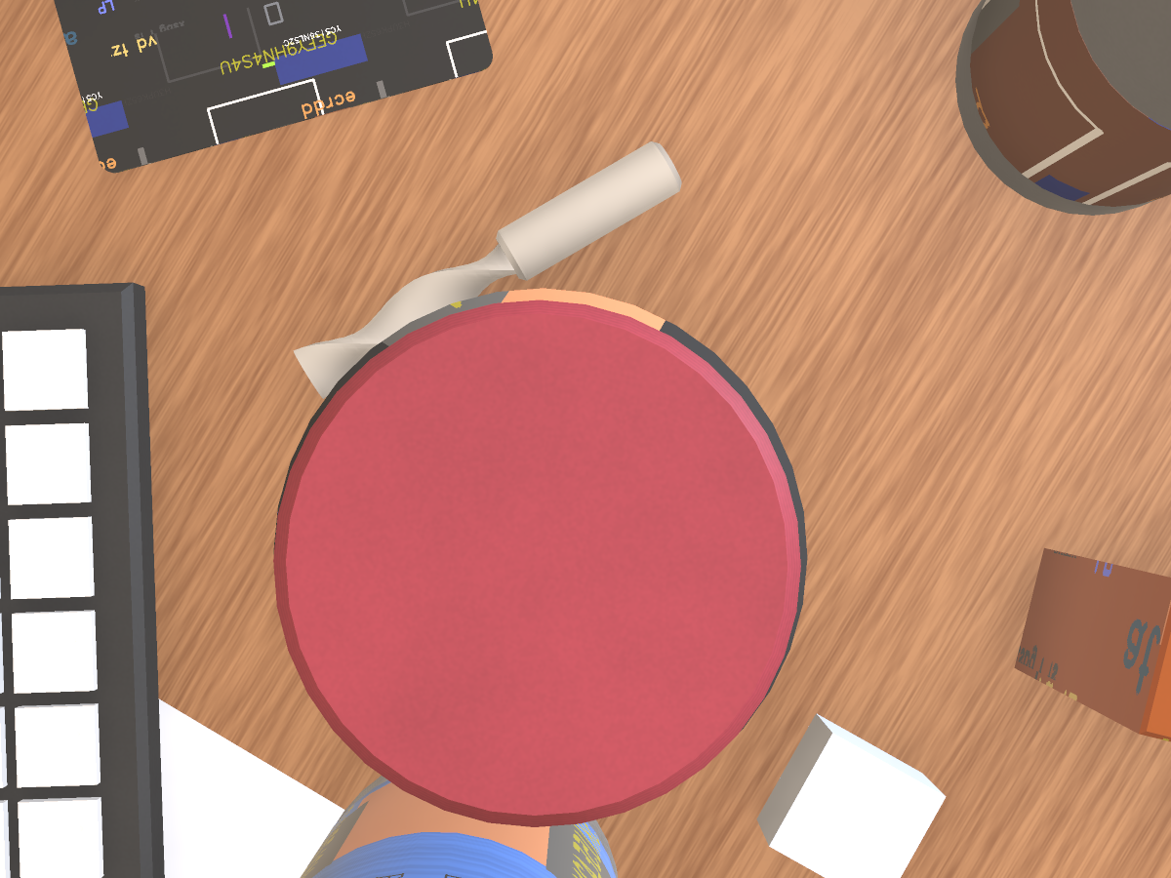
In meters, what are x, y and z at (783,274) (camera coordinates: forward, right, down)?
(0.382, 0.042, -0.035)

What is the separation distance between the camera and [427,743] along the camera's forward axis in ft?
0.791

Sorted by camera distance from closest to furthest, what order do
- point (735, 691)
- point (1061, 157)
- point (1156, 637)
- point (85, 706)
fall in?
point (735, 691)
point (1156, 637)
point (1061, 157)
point (85, 706)

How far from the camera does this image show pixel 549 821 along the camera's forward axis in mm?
242

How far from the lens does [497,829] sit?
0.309 m

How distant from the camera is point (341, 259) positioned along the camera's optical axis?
382 millimetres

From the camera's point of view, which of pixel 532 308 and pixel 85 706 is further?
pixel 85 706

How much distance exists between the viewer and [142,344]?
1.235 feet

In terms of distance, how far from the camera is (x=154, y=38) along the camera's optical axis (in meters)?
0.381

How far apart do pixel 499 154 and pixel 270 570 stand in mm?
100

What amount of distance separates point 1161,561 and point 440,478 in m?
0.200

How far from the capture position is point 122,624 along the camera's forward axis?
368 millimetres

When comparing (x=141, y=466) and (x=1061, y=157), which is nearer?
(x=1061, y=157)

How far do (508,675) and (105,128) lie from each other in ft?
0.633

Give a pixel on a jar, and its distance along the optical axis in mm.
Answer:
(539, 557), 241 mm

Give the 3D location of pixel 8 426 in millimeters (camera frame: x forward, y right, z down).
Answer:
(365, -116, -2)

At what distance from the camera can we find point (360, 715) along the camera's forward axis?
0.791 ft

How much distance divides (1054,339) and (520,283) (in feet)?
0.372
